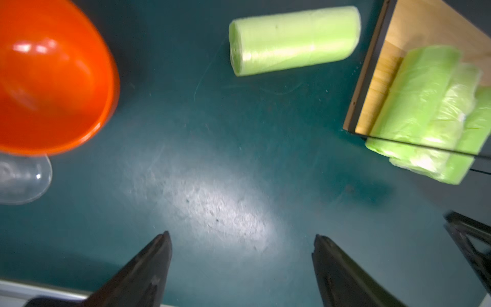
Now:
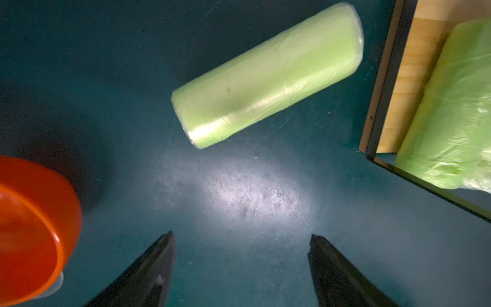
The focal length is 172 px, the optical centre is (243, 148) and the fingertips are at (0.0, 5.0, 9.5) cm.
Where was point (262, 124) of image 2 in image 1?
[281, 84]
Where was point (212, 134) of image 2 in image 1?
[256, 61]
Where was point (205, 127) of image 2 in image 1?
[253, 52]
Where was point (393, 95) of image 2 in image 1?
[369, 88]
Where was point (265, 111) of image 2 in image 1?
[293, 59]
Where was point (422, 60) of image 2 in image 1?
[388, 70]
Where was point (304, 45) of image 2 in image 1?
[328, 19]
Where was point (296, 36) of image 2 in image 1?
[322, 11]
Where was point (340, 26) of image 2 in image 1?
[350, 15]
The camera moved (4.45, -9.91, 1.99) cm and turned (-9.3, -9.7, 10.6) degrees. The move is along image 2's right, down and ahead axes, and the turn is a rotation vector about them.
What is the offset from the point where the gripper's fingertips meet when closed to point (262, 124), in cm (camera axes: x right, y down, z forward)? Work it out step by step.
In image 1: (281, 84)
Lens distortion: small
Corrected for the turn = (281, 84) rotated by (9.3, 9.7, -10.6) degrees = (300, 36)
Parallax in y = 36 - 124 = -88 px
Pixels from centre = 36 - 148 = -112 px
Depth = (focal length × move down - pixels from centre × move ahead) / parallax = (172 × (-9.91) - (-112) × 1.99) / (-88) = (-1704.52 - (-222.88)) / (-88) = -1481.64 / (-88) = 16.8 cm
Right of the camera ≈ 1.9 cm
Down from the camera ≈ -2.2 cm
From the fingertips = (right, down, depth) - fingertips = (1.9, -2.2, 16.8) - (0.0, 5.0, 9.5) = (1.9, -7.2, 7.3) cm
Would closing now pinch that exact spot? no
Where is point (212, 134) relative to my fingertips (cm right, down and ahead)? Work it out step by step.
In image 1: (256, 61)
Lens distortion: small
Corrected for the turn = (256, 61) rotated by (9.3, 9.7, -10.6) degrees = (267, 16)
Parallax in y = 16 - 134 = -118 px
Pixels from centre = 16 - 148 = -132 px
Depth = (focal length × move down - pixels from centre × move ahead) / parallax = (172 × (-9.91) - (-132) × 1.99) / (-118) = (-1704.52 - (-262.68)) / (-118) = -1441.84 / (-118) = 12.2 cm
Right of the camera = (x - centre x) × depth / focal length = (212 - 243) × 12.2 / 172 = -2.2 cm
Down from the camera = (y - centre y) × depth / focal length = (134 - 148) × 12.2 / 172 = -1.0 cm
From the fingertips = (right, down, depth) - fingertips = (-2.2, -1.0, 12.2) - (0.0, 5.0, 9.5) = (-2.2, -6.0, 2.7) cm
Would closing now pinch that exact spot? no
